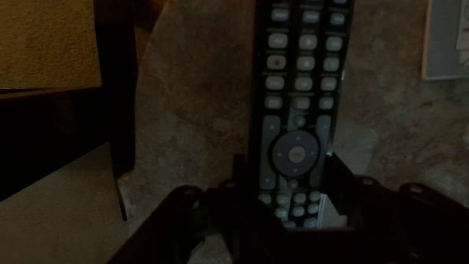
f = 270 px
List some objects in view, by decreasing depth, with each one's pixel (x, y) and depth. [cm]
- brown cushion: [50, 43], 72.5 cm
- gray booklet: [446, 55], 18.7 cm

